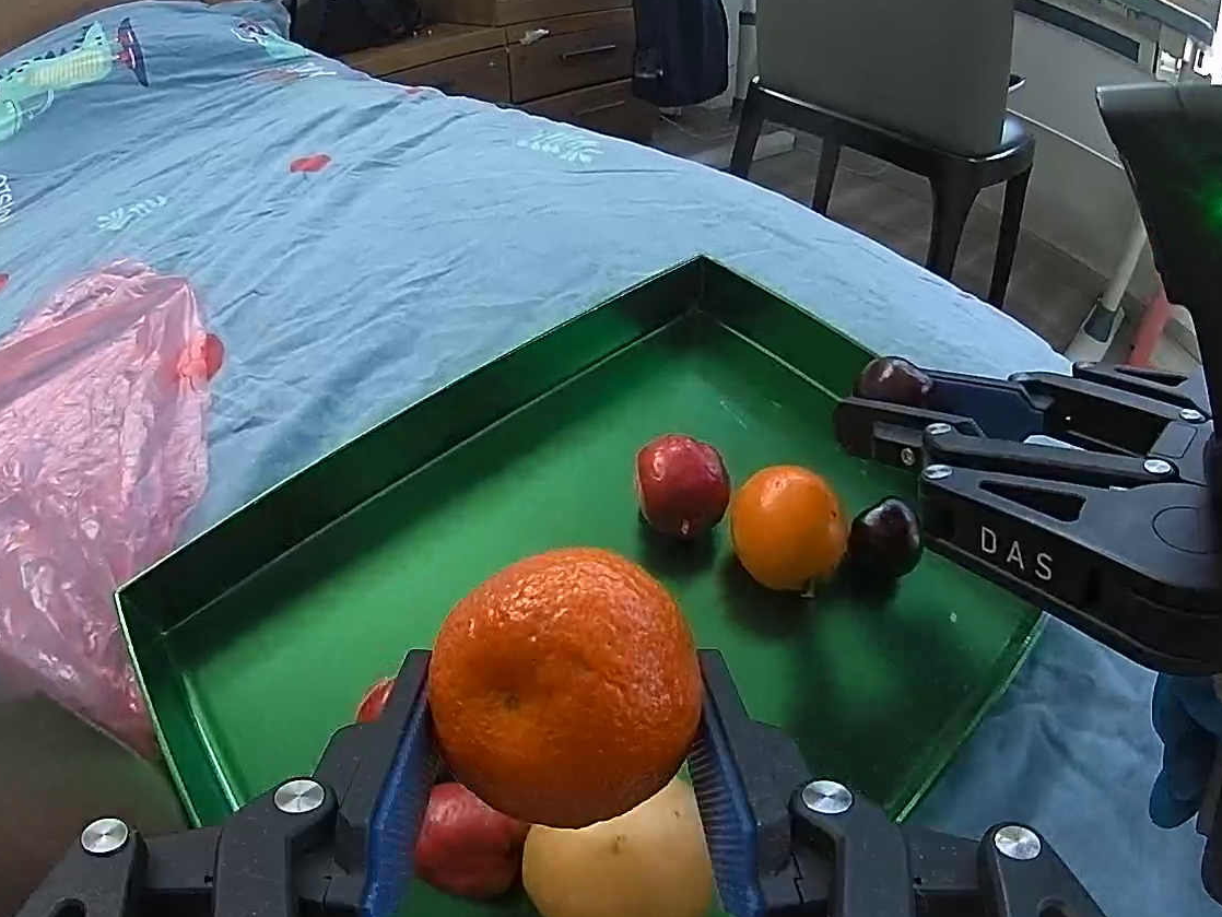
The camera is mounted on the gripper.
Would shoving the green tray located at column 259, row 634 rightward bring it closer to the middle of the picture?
yes
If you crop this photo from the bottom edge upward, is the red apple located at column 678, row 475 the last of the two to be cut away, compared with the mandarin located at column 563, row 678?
yes
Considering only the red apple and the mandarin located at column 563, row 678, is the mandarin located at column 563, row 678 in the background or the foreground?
the foreground
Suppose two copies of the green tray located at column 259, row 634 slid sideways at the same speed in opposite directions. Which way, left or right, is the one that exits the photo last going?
right
